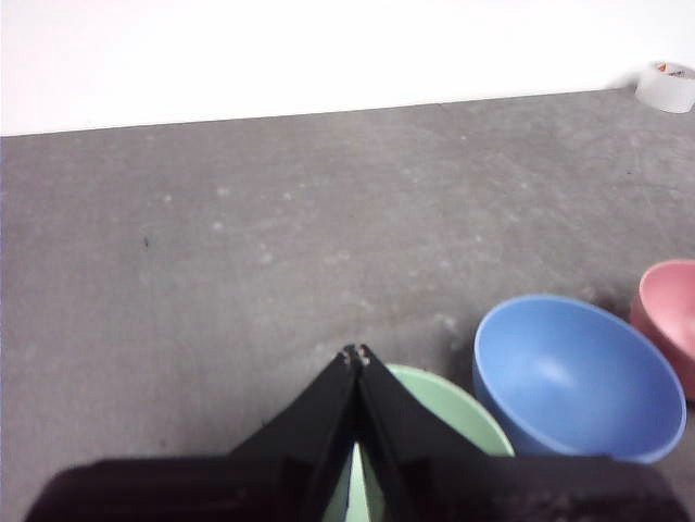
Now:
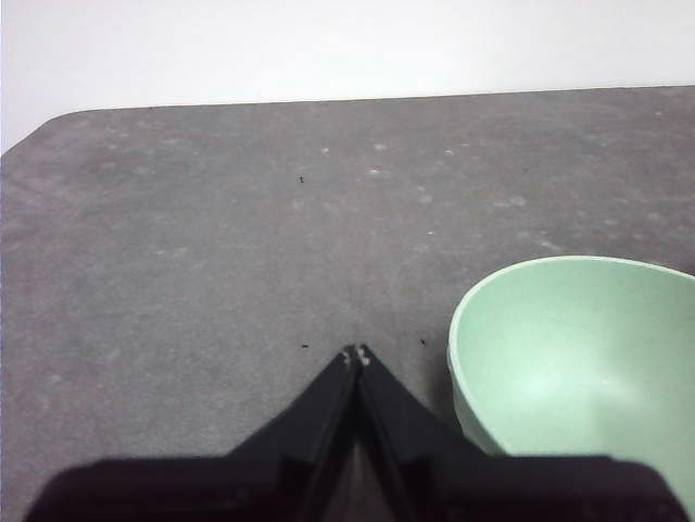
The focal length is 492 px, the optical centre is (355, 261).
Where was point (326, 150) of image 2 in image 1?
[169, 199]
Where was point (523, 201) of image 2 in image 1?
[348, 255]
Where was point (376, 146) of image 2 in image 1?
[219, 190]
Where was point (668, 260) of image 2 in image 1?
[449, 311]
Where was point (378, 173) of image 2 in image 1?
[222, 228]
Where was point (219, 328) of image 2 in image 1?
[84, 439]
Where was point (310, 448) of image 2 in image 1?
on the gripper
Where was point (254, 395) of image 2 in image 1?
hidden
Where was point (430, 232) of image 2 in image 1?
[270, 299]
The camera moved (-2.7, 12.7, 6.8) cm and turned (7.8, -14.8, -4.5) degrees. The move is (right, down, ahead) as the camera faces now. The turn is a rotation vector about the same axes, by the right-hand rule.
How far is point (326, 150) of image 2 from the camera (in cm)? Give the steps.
In image 1: (169, 199)
Lens distortion: small
With the camera's turn undone = (169, 199) rotated by (-7.8, 14.8, 4.5) degrees = (308, 260)
Disparity in y = 260 - 150 = 110 px
Pixels from centre = 260 - 261 = -1 px
Depth = (focal length * move down - pixels from centre * move ahead) / disparity = (492 * 12.7 - (-1) * 6.8) / 110 = (6248.4 - (-6.8)) / 110 = 6255.2 / 110 = 56.9 cm
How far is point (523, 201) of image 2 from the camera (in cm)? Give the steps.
In image 1: (348, 255)
Lens distortion: small
With the camera's turn undone = (348, 255) rotated by (-7.8, 14.8, 4.5) degrees = (476, 328)
Disparity in y = 328 - 201 = 127 px
Pixels from centre = 328 - 261 = 67 px
Depth = (focal length * move down - pixels from centre * move ahead) / disparity = (492 * 12.7 - 67 * 6.8) / 127 = (6248.4 - 455.6) / 127 = 5792.8 / 127 = 45.6 cm
